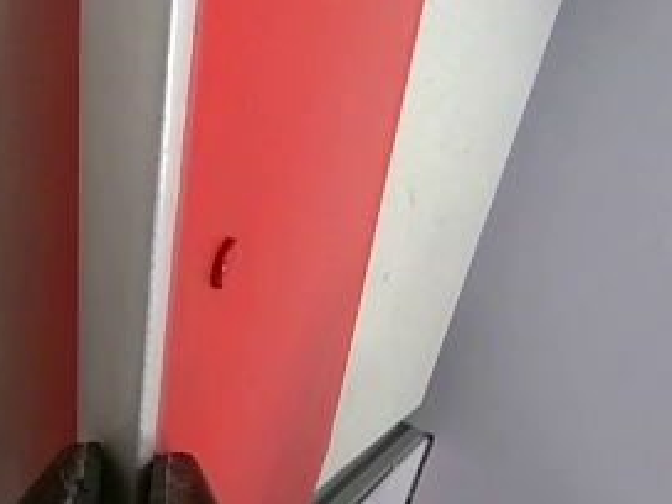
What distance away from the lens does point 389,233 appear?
411 millimetres

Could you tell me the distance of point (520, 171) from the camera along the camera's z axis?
71.7cm

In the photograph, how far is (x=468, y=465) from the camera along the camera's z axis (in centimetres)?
74.6

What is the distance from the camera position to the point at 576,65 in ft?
2.307

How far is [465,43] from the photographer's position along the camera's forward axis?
429 mm

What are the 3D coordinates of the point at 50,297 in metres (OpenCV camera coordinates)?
(-0.052, 0.008, 0.172)

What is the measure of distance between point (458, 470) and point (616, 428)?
11.6 cm

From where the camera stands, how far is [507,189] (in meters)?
0.721

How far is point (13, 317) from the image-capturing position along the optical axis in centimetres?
16.2

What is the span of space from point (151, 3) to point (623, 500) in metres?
0.678

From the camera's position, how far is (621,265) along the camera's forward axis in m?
0.707

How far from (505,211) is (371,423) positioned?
251 millimetres

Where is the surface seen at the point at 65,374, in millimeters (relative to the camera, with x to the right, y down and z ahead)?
(-54, 24, 187)

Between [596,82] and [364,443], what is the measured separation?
316 mm

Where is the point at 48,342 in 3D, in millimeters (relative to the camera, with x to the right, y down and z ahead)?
(-54, 17, 176)

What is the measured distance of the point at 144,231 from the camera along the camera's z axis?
12.3 cm
